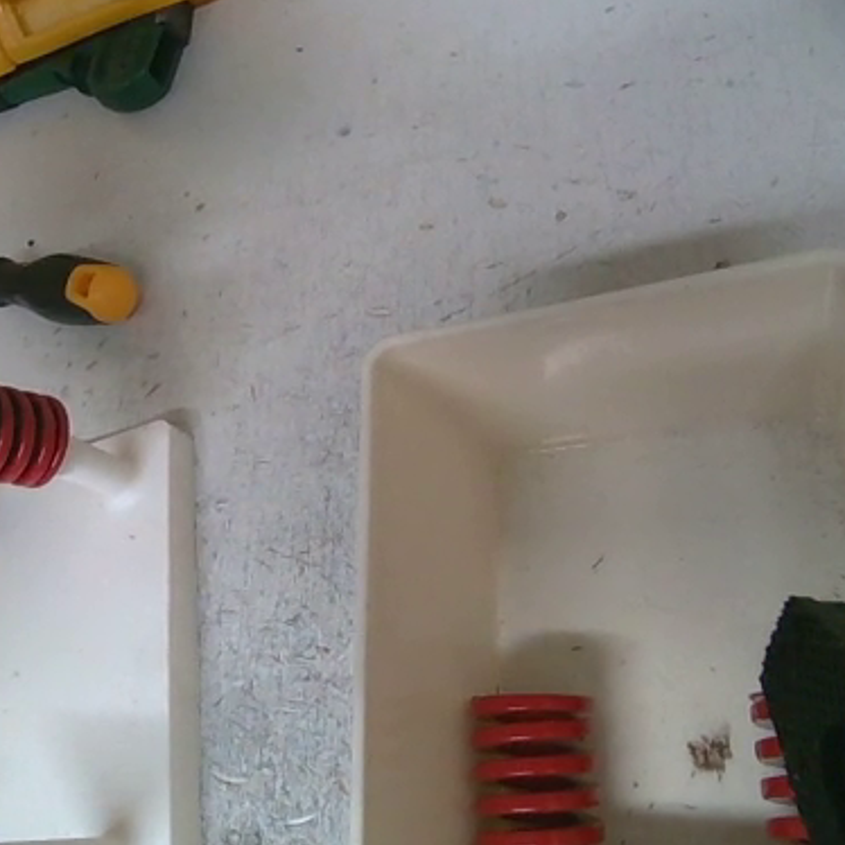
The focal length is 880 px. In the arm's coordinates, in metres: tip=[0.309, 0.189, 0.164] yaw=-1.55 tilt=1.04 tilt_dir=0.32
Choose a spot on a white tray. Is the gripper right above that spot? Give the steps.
White tray: pixel (606, 480)
Where the gripper would land: (620, 755)
Offset right in the image ≈ 0.007 m
Offset up in the image ≈ 0.070 m
Image right, in the arm's axes = (cos(yaw), sin(yaw)) = (cos(-1.55), sin(-1.55)) = (0.021, -1.000)
Image up, in the arm's axes = (-sin(yaw), cos(yaw)) = (1.000, 0.021)
Move = offset right * image right + offset up * image up = 0.007 * (0.021, -1.000) + 0.070 * (1.000, 0.021) = (0.070, -0.006) m
Goal = tip + move = (0.309, 0.189) + (0.070, -0.006) = (0.379, 0.183) m
Length of the move = sqrt(0.070^2 + (-0.006)^2) = 0.070 m
Lined up (within 0.02 m)? 0.070 >= 0.02, so no
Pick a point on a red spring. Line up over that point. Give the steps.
Red spring: pixel (541, 837)
Where the gripper would land: (620, 755)
Offset right in the image ≈ -0.014 m
Offset up in the image ≈ -0.018 m
Image right, in the arm's axes = (cos(yaw), sin(yaw)) = (cos(-1.55), sin(-1.55)) = (0.021, -1.000)
Image up, in the arm's axes = (-sin(yaw), cos(yaw)) = (1.000, 0.021)
Move = offset right * image right + offset up * image up = -0.014 * (0.021, -1.000) + (-0.018) * (1.000, 0.021) = (-0.018, 0.014) m
Goal = tip + move = (0.309, 0.189) + (-0.018, 0.014) = (0.291, 0.203) m
Length of the move = sqrt((-0.018)^2 + 0.014^2) = 0.023 m
Lined up before moving (within 0.02 m)? 0.023 >= 0.02, so no
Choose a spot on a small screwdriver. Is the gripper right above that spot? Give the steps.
Small screwdriver: pixel (73, 290)
Where the gripper would land: (620, 755)
Offset right in the image ≈ -0.177 m
Offset up in the image ≈ 0.172 m
Image right, in the arm's axes = (cos(yaw), sin(yaw)) = (cos(-1.55), sin(-1.55)) = (0.021, -1.000)
Image up, in the arm's axes = (-sin(yaw), cos(yaw)) = (1.000, 0.021)
Move = offset right * image right + offset up * image up = -0.177 * (0.021, -1.000) + 0.172 * (1.000, 0.021) = (0.168, 0.181) m
Goal = tip + move = (0.309, 0.189) + (0.168, 0.181) = (0.477, 0.370) m
Length of the move = sqrt(0.168^2 + 0.181^2) = 0.247 m
Lined up (within 0.02 m)? 0.247 >= 0.02, so no
